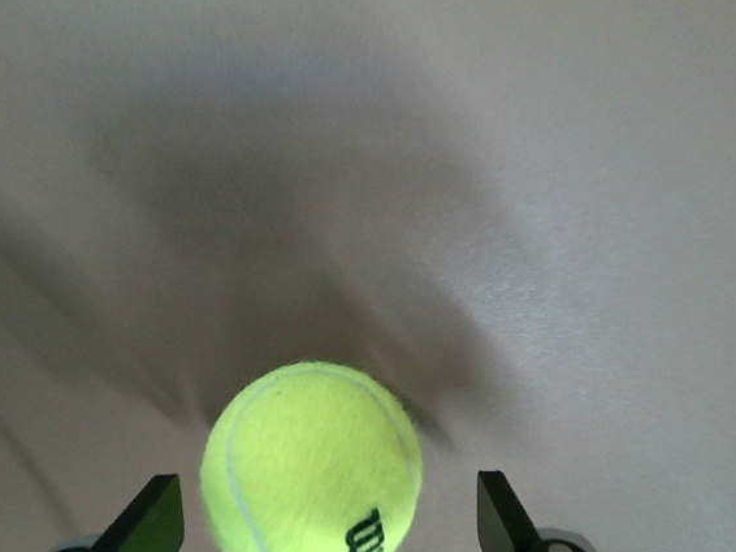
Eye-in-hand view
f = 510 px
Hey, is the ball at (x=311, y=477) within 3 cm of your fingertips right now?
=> no
